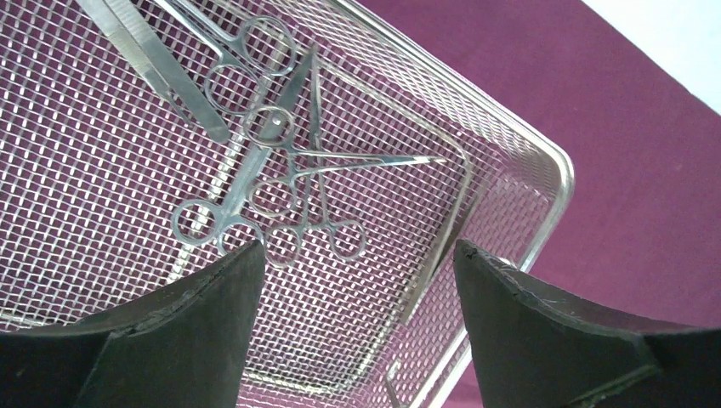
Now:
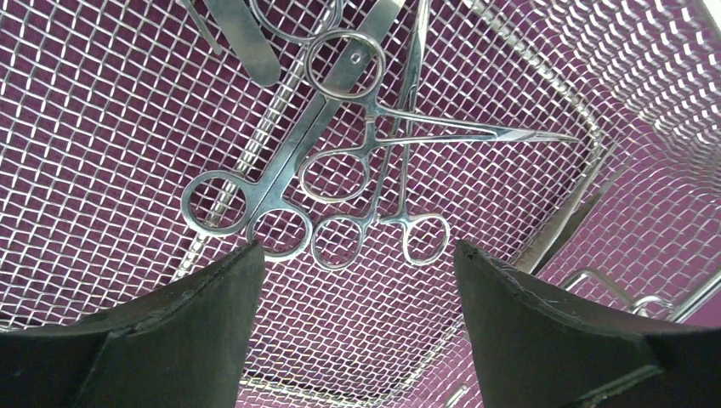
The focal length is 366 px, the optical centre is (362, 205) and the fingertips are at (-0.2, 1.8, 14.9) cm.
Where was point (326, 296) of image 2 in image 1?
[281, 290]
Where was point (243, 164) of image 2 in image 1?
[212, 195]
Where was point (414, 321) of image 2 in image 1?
[355, 310]
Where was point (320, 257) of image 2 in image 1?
[273, 259]
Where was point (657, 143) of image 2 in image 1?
[506, 156]
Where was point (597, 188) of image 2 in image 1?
[475, 193]
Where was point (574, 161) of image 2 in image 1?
[451, 175]
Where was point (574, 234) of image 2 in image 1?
[464, 228]
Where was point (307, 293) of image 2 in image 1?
[266, 288]
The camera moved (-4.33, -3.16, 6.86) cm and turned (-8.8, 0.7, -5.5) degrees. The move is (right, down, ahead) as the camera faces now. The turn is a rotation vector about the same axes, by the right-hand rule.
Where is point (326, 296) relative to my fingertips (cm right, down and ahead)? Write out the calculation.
Match in image 1: (281, 290)
Lens distortion: small
Corrected for the turn = (281, 290) rotated by (8.8, -0.7, 5.5) degrees = (273, 224)
Parallax in y = 224 - 296 = -72 px
Pixels from centre = 224 - 205 = 19 px
Depth = (focal length * move down - pixels from centre * move ahead) / parallax = (366 * (-3.16) - 19 * 6.86) / (-72) = (-1156.56 - 130.34) / (-72) = -1286.9 / (-72) = 17.9 cm
Right of the camera = (x - centre x) * depth / focal length = (326 - 362) * 17.9 / 366 = -1.8 cm
Down from the camera = (y - centre y) * depth / focal length = (296 - 205) * 17.9 / 366 = 4.5 cm
From the fingertips = (right, down, depth) - fingertips = (-1.8, 4.5, 17.9) - (-0.2, 1.8, 14.9) = (-1.6, 2.7, 3.0) cm
Between the fingers? no
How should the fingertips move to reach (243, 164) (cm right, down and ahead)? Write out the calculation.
Match in image 1: (212, 195)
Lens distortion: small
Corrected for the turn = (212, 195) rotated by (8.8, -0.7, 5.5) degrees = (208, 123)
Parallax in y = 123 - 164 = -41 px
Pixels from centre = 123 - 205 = -82 px
Depth = (focal length * move down - pixels from centre * move ahead) / parallax = (366 * (-3.16) - (-82) * 6.86) / (-41) = (-1156.56 - (-562.52)) / (-41) = -594.04 / (-41) = 14.5 cm
Right of the camera = (x - centre x) * depth / focal length = (243 - 362) * 14.5 / 366 = -4.7 cm
Down from the camera = (y - centre y) * depth / focal length = (164 - 205) * 14.5 / 366 = -1.6 cm
From the fingertips = (right, down, depth) - fingertips = (-4.7, -1.6, 14.5) - (-0.2, 1.8, 14.9) = (-4.5, -3.4, -0.4) cm
Between the fingers? no
